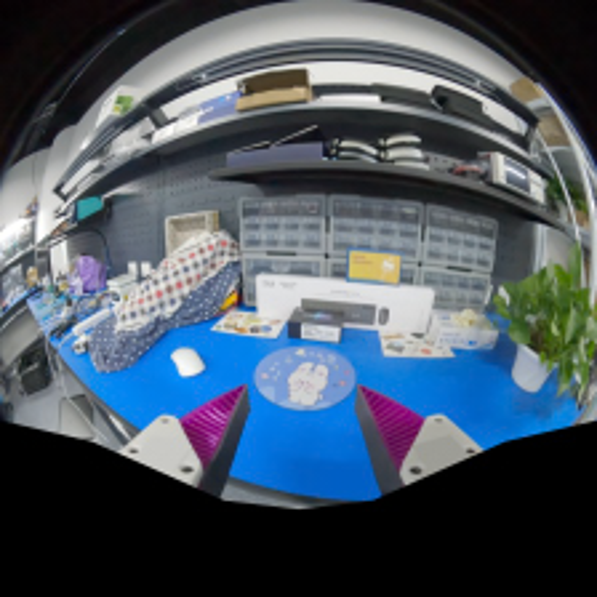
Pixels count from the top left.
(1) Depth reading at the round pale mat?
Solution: 46.1 centimetres
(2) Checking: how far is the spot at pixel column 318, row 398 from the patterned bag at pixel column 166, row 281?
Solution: 54.2 centimetres
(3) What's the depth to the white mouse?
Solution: 46.5 centimetres
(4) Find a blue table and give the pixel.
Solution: column 454, row 387
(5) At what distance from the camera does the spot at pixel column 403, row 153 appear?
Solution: 49.9 centimetres
